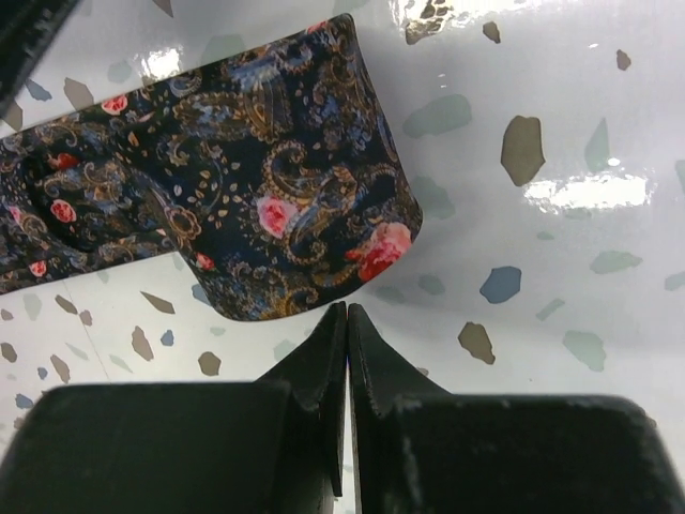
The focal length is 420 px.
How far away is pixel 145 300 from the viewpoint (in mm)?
199

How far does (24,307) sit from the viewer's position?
228 mm

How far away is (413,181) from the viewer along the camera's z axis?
0.456ft

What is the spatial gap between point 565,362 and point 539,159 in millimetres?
75

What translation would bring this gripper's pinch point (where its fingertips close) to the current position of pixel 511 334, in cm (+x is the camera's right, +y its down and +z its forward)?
(6.0, 0.8, 0.3)

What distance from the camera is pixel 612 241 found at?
129 mm

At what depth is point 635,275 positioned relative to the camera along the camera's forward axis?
0.432ft

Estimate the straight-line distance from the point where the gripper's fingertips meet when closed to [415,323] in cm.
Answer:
3.0

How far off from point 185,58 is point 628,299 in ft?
0.552

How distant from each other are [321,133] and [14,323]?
0.816 ft

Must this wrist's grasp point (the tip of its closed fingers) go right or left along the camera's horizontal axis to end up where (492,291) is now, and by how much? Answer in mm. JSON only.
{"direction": "right", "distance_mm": 51}

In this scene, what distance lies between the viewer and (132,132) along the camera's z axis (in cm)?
7.9

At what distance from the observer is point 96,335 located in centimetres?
22.1

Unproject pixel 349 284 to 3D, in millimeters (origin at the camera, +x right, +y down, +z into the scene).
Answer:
(0, 5, 98)

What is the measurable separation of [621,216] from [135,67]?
0.559 ft

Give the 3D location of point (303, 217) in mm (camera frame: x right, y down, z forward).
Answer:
(-10, -10, 89)

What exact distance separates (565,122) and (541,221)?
30 mm

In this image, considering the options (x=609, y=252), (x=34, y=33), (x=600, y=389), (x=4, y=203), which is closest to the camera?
(x=34, y=33)

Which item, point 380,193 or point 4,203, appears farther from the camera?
point 4,203

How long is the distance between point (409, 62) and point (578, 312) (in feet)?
0.323

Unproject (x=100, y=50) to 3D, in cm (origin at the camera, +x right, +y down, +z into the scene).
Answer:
(-9.1, -7.7, 15.1)

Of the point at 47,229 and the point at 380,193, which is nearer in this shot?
the point at 380,193

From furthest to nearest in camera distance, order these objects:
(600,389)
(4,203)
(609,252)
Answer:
(4,203), (600,389), (609,252)

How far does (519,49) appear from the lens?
0.115 meters

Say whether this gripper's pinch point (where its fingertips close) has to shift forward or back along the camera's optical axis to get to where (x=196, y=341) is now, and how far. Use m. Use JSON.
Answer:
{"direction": "forward", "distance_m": 0.052}

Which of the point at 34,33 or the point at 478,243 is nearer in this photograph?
the point at 34,33

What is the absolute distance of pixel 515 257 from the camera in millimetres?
140
